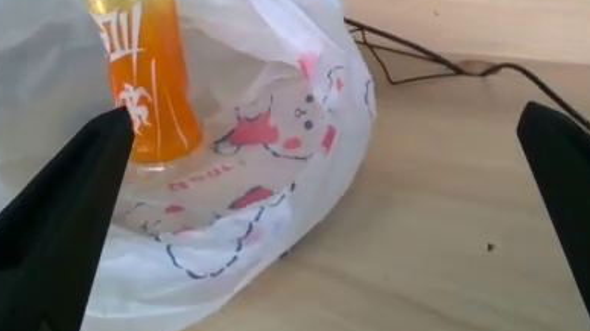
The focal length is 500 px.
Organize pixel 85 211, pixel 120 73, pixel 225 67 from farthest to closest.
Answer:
1. pixel 225 67
2. pixel 120 73
3. pixel 85 211

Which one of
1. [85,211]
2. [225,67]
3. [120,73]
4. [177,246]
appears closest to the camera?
[85,211]

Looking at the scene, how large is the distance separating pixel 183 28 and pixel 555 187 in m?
0.360

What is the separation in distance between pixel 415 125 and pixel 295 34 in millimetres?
127

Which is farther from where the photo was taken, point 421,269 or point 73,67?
point 73,67

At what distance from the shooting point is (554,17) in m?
0.500

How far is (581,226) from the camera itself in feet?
0.310

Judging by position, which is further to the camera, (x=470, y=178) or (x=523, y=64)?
(x=523, y=64)

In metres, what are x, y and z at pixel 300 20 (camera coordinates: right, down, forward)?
(0.004, -0.114, 0.385)

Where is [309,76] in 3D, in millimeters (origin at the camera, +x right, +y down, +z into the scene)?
(11, -72, 399)

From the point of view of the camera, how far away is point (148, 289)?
265 mm

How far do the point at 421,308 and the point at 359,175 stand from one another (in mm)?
125

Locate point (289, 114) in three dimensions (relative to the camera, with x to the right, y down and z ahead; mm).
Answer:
(-5, -44, 424)

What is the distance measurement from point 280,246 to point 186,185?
0.431 ft

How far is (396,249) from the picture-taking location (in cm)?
30.3

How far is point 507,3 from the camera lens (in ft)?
1.677

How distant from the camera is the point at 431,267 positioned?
288 mm

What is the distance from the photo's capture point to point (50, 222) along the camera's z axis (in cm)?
8.5

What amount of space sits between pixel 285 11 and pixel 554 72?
0.285m

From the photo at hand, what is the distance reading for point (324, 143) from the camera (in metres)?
0.306

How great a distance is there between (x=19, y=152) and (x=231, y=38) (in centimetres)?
18.6

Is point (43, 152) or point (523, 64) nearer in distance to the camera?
point (43, 152)

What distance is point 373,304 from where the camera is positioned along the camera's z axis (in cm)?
27.0
